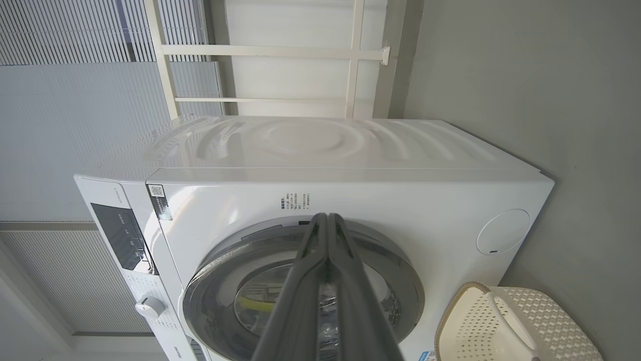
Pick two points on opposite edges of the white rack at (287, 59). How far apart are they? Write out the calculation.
True size ≈ 90.8 cm
Opposite edges: (156, 59), (388, 59)
Size in the image = 388 - 156 = 232 px
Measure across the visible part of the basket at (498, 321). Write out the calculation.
True size ≈ 21.6 cm
Opposite edges: (440, 321), (574, 321)
Size in the image = 574 - 440 = 134 px
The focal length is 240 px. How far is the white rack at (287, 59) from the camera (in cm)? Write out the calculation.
Distance from the camera = focal length · true size / size in the image = 240 · 90.8 / 232 = 93.9 cm
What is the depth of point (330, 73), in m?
1.086
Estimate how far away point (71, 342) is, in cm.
176.7
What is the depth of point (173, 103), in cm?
98.2
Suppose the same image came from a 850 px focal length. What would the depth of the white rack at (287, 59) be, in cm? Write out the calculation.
Distance from the camera = focal length · true size / size in the image = 850 · 90.8 / 232 = 332.7 cm
